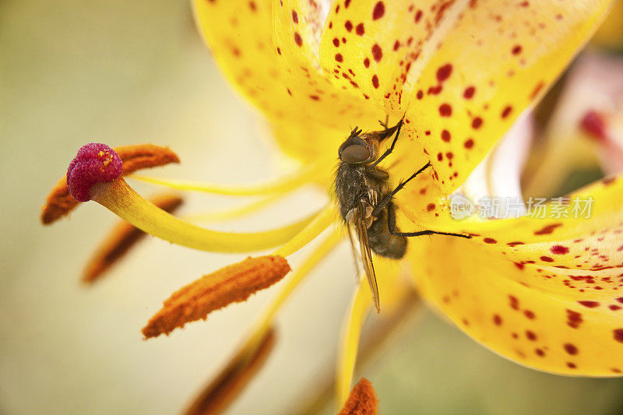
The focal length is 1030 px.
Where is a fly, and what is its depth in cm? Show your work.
Position in the image: (372, 199)
Edge pixels: (360, 129), (380, 308)
Size in pixels = √((380 - 360)² + (308 - 129)²) = 180 px
Actual size ≈ 1.0 cm
Depth = focal length × actual size / size in pixels = 1030 × 1.0 / 180 = 5.7 cm
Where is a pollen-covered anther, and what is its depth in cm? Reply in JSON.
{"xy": [216, 293], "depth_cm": 5.5}
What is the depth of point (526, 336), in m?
0.061
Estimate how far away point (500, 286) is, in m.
0.062
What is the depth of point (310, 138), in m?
0.071
